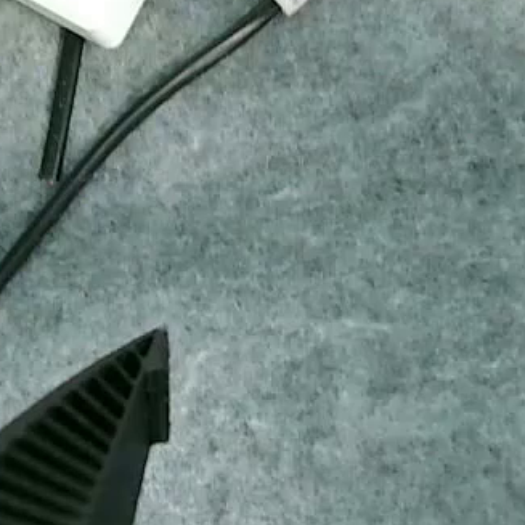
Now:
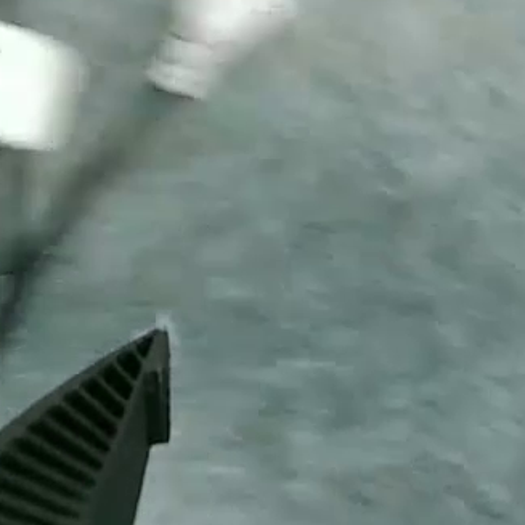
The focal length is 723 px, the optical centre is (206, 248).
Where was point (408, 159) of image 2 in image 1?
[519, 121]
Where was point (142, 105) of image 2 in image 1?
[230, 13]
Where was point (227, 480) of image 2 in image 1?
[263, 437]
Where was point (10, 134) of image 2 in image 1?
[85, 19]
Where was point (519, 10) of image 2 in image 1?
out of view
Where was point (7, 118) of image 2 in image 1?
[84, 0]
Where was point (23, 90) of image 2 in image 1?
out of view
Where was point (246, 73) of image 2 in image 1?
out of view
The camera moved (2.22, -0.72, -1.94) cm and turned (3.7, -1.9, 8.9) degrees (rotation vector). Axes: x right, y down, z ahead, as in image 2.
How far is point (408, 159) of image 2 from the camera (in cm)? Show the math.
Same point in image 1: (519, 121)
Lens distortion: small
With the camera's turn undone = (519, 121) rotated by (-3.7, 1.9, -8.9) degrees = (524, 118)
Shift in x = 524 - 408 = 116 px
Pixels from centre = 524 - 206 = 318 px
Depth = (focal length * move right - pixels from centre * move ahead) / shift = (723 * 2.22 - 318 * (-1.94)) / 116 = (1605.06 - (-616.92)) / 116 = 2221.98 / 116 = 19.2 cm
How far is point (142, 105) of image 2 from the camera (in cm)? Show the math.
Same point in image 1: (230, 13)
Lens distortion: small
With the camera's turn undone = (230, 13) rotated by (-3.7, 1.9, -8.9) degrees = (221, 61)
Shift in x = 221 - 142 = 79 px
Pixels from centre = 221 - 206 = 15 px
Depth = (focal length * move right - pixels from centre * move ahead) / shift = (723 * 2.22 - 15 * (-1.94)) / 79 = (1605.06 - (-29.1)) / 79 = 1634.16 / 79 = 20.7 cm
